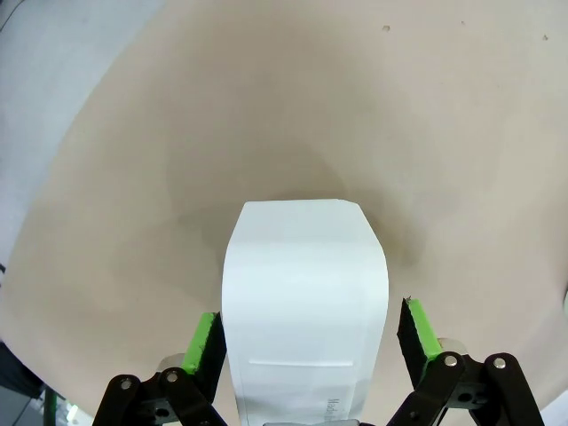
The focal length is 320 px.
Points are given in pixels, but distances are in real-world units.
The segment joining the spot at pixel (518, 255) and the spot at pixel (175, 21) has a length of 0.226 m.
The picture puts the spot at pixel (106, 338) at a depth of 0.189 m.
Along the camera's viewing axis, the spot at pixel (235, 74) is 0.130 m out.
